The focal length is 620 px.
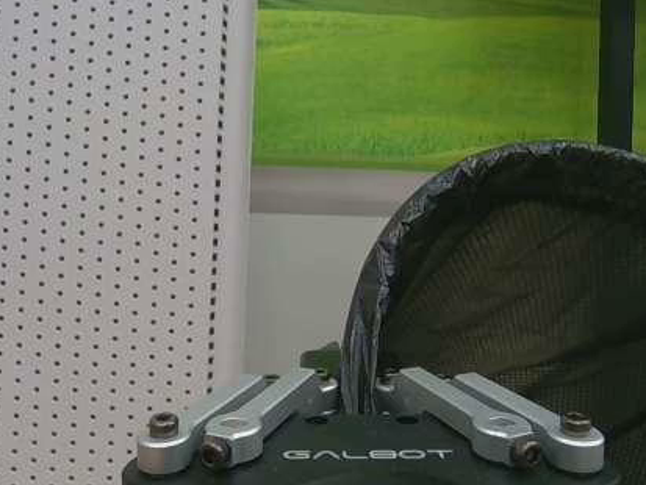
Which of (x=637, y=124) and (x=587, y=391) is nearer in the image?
(x=587, y=391)

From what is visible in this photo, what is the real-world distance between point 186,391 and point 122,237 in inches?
6.14

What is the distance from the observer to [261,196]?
1107mm

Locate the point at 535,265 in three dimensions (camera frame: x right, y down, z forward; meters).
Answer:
(0.094, 0.010, 0.275)

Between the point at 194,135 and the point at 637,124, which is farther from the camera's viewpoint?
the point at 637,124

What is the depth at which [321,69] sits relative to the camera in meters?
1.113

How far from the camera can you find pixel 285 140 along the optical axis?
3.640 feet

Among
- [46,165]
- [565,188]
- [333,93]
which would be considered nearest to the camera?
[565,188]

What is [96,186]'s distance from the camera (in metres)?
0.565

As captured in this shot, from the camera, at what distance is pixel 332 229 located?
3.679 ft

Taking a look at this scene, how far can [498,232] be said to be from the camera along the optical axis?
270 millimetres

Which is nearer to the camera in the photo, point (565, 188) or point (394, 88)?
point (565, 188)

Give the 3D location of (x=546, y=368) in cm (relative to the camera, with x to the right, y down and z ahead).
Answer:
(10.0, 5.6, 27.9)

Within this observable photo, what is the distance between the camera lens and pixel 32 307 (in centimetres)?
56.0

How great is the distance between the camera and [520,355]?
0.278 metres

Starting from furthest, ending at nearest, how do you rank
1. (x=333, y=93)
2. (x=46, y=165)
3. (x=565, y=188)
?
1. (x=333, y=93)
2. (x=46, y=165)
3. (x=565, y=188)

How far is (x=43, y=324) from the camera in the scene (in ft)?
1.841

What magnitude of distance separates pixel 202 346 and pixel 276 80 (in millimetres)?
656

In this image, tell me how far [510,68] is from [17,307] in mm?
945

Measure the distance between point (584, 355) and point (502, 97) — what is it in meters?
0.950

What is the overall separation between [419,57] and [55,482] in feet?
2.963

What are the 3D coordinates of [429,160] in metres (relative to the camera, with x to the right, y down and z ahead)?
(0.195, -0.152, 1.135)

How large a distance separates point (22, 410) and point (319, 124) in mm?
717
